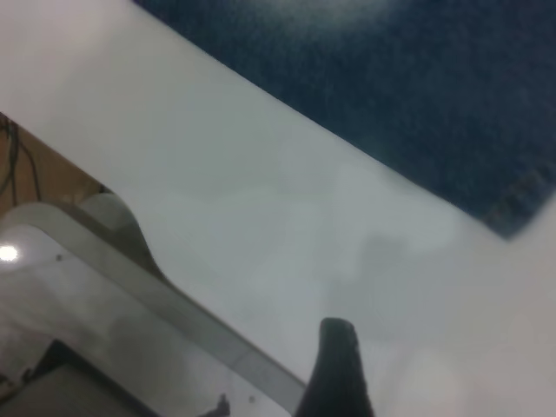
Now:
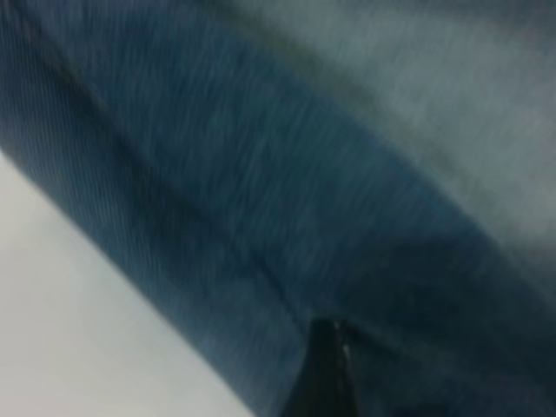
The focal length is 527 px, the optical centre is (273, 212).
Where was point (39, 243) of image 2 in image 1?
out of view
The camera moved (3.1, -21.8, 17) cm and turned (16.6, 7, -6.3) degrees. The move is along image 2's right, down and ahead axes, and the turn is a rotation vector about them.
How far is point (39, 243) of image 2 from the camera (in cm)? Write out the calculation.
Same point in image 1: out of view, so can't triangulate
Depth by eye ~ 19.5 cm
